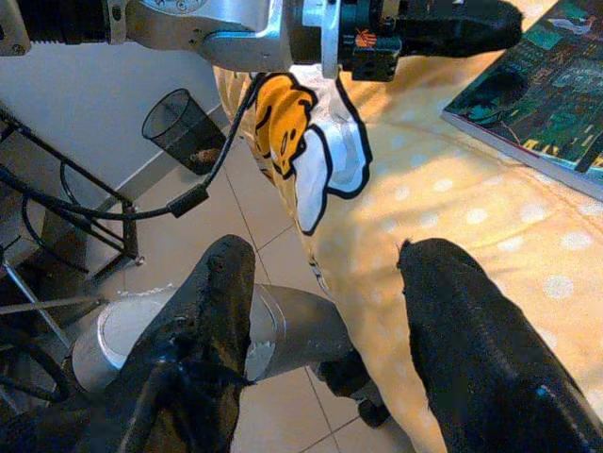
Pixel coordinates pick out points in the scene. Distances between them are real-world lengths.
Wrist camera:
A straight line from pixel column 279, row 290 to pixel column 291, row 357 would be 7.2 centimetres long.
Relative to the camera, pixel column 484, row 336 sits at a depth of 6.4 centimetres.
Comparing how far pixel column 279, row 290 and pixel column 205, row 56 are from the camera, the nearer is pixel column 205, row 56.
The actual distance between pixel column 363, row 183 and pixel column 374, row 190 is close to 1.6 centimetres.
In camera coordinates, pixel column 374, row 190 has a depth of 25.5 centimetres.
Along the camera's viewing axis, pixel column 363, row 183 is 26.8 centimetres out.
